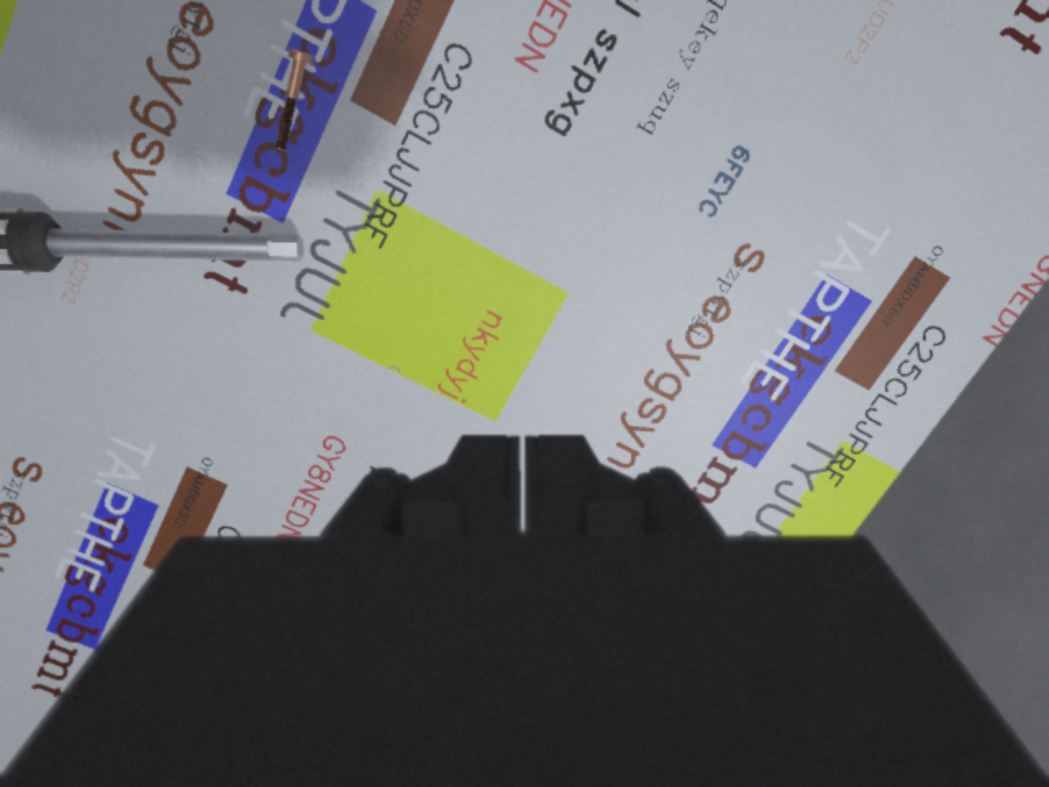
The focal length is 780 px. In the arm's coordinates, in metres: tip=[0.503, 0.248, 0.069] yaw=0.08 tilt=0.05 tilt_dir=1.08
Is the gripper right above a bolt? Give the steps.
Bolt: pixel (292, 95)
Going straight down, the gripper lands at: (511, 315)
Error right in the image ≈ -0.070 m
Error up in the image ≈ 0.075 m
Image right, in the arm's axes = (cos(yaw), sin(yaw)) = (cos(0.08), sin(0.08)) = (0.997, 0.080)
Image up, in the arm's axes = (-sin(yaw), cos(yaw)) = (-0.080, 0.997)
Move = error right * image right + error up * image up = -0.070 * (0.997, 0.080) + 0.075 * (-0.080, 0.997) = (-0.076, 0.069) m
Target = tip + move = (0.503, 0.248) + (-0.076, 0.069) = (0.427, 0.317) m
Distance to move = sqrt((-0.076)^2 + 0.069^2) = 0.103 m
Lined up (within 0.02 m)? 0.103 >= 0.02, so no
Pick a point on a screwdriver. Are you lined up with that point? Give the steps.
Screwdriver: pixel (51, 241)
Going straight down, the gripper lands at: (511, 315)
Error right in the image ≈ -0.151 m
Error up in the image ≈ 0.029 m
Image right, in the arm's axes = (cos(yaw), sin(yaw)) = (cos(0.08), sin(0.08)) = (0.997, 0.080)
Image up, in the arm's axes = (-sin(yaw), cos(yaw)) = (-0.080, 0.997)
Move = error right * image right + error up * image up = -0.151 * (0.997, 0.080) + 0.029 * (-0.080, 0.997) = (-0.153, 0.017) m
Target = tip + move = (0.503, 0.248) + (-0.153, 0.017) = (0.350, 0.265) m
Distance to move = sqrt((-0.153)^2 + 0.017^2) = 0.154 m
Lined up (within 0.02 m)? 0.154 >= 0.02, so no
